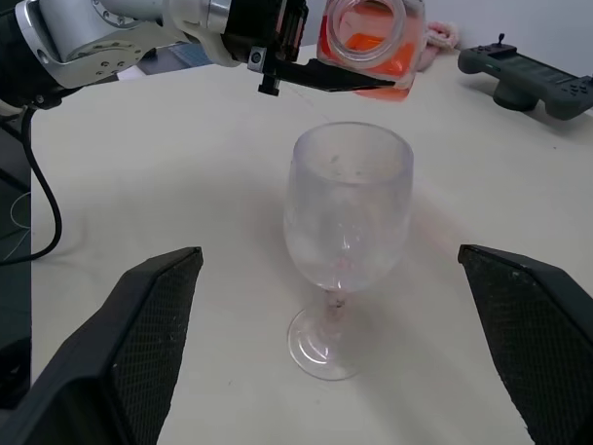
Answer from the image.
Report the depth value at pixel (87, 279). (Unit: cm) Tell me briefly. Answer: The range from the camera to pixel (87, 279) is 33.9 centimeters.
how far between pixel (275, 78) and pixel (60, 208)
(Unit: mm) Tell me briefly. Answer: Taking depth into account, pixel (275, 78) and pixel (60, 208) are 296 millimeters apart.
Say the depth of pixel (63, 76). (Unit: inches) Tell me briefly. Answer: The camera is separated from pixel (63, 76) by 10.9 inches.
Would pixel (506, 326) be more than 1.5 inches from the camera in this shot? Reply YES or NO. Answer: YES.
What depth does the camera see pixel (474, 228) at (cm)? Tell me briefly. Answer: Looking through the camera, pixel (474, 228) is about 40.1 centimeters away.
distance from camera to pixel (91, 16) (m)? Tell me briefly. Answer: The distance between the lens and pixel (91, 16) is 0.256 meters.
